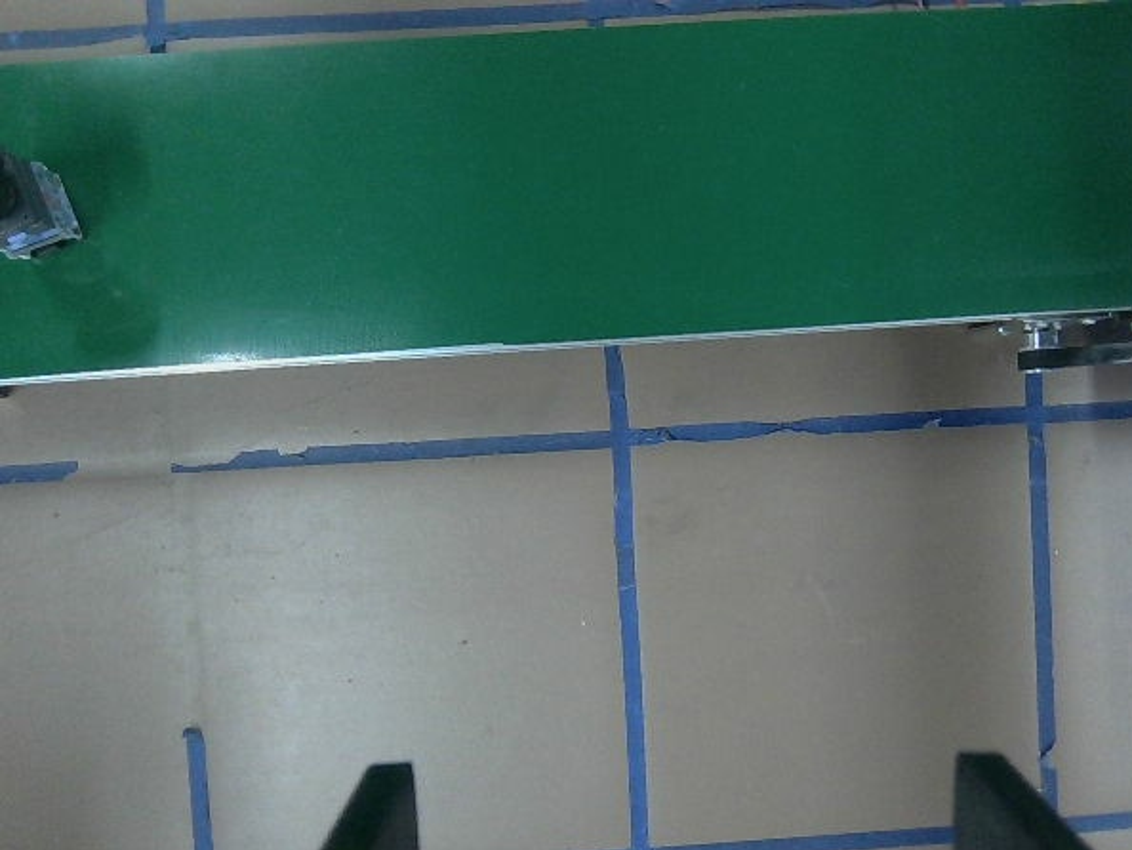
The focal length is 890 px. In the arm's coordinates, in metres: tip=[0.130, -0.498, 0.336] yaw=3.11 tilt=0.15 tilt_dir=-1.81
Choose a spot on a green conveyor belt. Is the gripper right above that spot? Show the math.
Green conveyor belt: at (324, 201)
Going straight down, the gripper lands at: (619, 582)
Error right in the image: about -0.139 m
Error up in the image: about 0.194 m
Image right, in the arm's axes = (cos(yaw), sin(yaw)) = (cos(3.11), sin(3.11)) = (-1.000, 0.032)
Image up, in the arm's axes = (-sin(yaw), cos(yaw)) = (-0.032, -1.000)
Move = error right * image right + error up * image up = -0.139 * (-1.000, 0.032) + 0.194 * (-0.032, -1.000) = (0.133, -0.198) m
Goal = tip + move = (0.130, -0.498) + (0.133, -0.198) = (0.263, -0.696) m
Length of the move = sqrt(0.133^2 + (-0.198)^2) = 0.239 m
Lined up (within 0.02 m)? 0.239 >= 0.02, so no
